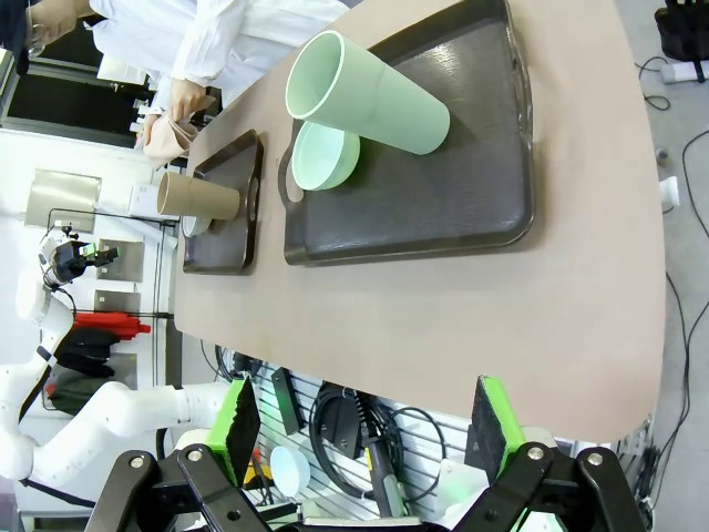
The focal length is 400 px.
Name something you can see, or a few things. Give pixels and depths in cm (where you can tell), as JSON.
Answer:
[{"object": "mint green bowl", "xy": [325, 154]}, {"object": "power strip", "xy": [366, 443], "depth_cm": 61.5}, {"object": "mint green cup", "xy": [372, 94], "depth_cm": 32.5}]

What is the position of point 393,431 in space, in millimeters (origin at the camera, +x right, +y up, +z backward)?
(57, -258, -627)

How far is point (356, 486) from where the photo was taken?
0.691m

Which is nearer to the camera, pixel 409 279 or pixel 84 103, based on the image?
pixel 409 279

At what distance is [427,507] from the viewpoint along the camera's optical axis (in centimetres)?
56.4

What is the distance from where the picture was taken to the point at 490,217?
1.204ft

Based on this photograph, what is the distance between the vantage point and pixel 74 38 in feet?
9.641

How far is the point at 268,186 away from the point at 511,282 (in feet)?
1.628

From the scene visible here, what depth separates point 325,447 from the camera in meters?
0.760

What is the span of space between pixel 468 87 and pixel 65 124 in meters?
4.302

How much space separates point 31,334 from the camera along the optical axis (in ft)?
9.943

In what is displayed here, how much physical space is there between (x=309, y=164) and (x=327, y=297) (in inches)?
7.32

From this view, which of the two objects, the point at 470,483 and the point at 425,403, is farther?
the point at 470,483

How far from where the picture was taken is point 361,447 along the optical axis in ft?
2.254

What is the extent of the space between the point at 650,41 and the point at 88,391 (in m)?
4.783

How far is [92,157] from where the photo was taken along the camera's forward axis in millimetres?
3396

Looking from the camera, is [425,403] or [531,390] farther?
[425,403]

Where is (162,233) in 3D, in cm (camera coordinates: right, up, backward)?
(-215.6, 46.1, -401.8)
